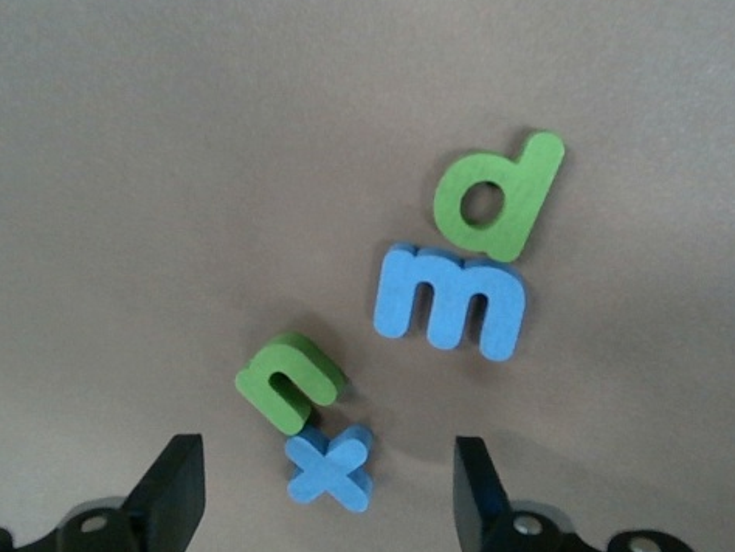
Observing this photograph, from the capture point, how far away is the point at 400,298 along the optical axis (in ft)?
0.50

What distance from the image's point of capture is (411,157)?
0.15 meters

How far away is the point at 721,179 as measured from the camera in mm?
137

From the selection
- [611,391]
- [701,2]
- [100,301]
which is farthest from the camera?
[100,301]

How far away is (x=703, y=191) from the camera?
0.454 ft

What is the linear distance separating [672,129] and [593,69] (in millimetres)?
23

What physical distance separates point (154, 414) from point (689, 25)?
17.7 centimetres

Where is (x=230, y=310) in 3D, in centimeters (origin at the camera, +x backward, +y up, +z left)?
(-17.1, -1.0, 3.9)

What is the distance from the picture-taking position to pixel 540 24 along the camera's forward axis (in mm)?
134

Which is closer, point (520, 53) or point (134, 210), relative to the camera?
point (520, 53)

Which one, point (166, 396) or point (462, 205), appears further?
point (166, 396)

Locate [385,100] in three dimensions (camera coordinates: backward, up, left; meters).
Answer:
(-0.146, 0.043, -0.004)

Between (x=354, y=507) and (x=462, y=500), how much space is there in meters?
0.04

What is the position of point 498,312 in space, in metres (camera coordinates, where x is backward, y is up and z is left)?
(-0.148, -0.009, -0.032)

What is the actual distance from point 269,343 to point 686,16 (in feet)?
0.42

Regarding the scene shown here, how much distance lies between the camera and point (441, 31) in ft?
0.46

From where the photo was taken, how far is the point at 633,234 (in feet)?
0.47

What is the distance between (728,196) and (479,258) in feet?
0.19

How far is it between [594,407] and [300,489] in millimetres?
86

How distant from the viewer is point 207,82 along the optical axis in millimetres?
153

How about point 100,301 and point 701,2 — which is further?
point 100,301

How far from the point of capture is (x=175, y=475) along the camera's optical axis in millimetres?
137

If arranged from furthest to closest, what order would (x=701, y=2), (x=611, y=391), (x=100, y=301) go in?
(x=100, y=301) → (x=611, y=391) → (x=701, y=2)
